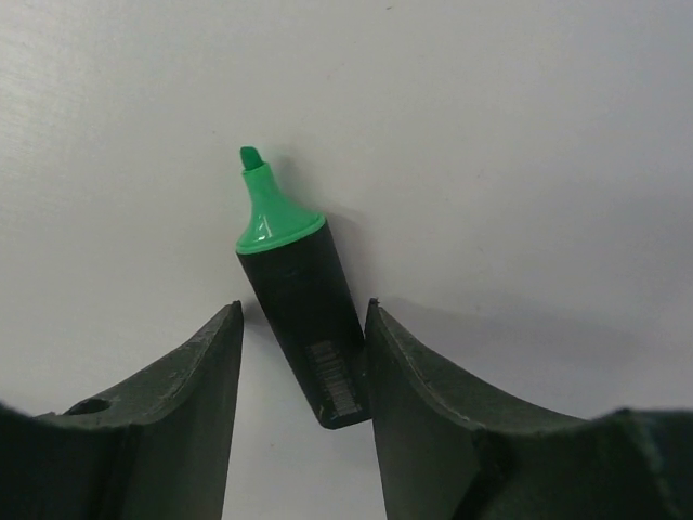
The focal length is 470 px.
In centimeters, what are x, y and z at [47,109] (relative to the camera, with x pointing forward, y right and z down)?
(12.2, -8.3, -4.2)

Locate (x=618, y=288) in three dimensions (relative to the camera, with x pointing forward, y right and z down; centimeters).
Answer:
(16.7, 9.3, 1.0)

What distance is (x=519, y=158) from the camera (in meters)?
0.144

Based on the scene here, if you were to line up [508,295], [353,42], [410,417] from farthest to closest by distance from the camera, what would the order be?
[508,295] > [353,42] > [410,417]

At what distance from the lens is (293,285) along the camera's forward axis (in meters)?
0.135

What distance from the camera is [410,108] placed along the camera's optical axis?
13.4cm

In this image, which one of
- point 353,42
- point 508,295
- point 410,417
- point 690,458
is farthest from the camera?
point 508,295

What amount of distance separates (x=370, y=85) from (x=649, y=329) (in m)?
0.134

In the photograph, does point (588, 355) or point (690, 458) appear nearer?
point (690, 458)

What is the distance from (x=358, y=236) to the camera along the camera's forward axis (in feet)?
0.487

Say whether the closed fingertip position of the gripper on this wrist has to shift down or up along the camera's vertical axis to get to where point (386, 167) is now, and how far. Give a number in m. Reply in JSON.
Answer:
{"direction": "up", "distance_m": 0.044}

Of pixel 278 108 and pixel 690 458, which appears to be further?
pixel 278 108

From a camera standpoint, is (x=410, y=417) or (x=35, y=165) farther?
(x=35, y=165)

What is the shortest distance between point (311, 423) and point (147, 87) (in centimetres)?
12.9

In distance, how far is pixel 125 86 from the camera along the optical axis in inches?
4.82

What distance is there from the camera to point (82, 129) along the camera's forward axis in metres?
0.126

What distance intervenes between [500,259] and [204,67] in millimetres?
108

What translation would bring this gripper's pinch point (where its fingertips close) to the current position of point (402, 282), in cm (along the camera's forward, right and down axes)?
(0.8, 3.2, -1.0)

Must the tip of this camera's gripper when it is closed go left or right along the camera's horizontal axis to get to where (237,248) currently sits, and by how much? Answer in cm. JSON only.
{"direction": "left", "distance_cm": 1.8}

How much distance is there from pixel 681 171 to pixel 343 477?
161 mm

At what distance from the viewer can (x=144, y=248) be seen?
142 millimetres

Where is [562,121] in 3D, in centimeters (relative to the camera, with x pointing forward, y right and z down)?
(14.1, 6.3, -4.0)

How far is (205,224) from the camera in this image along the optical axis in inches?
5.55

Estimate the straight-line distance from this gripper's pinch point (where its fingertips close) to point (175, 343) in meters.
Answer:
0.048

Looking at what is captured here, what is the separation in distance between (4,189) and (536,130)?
158 mm

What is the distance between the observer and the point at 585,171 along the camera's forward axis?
148 mm
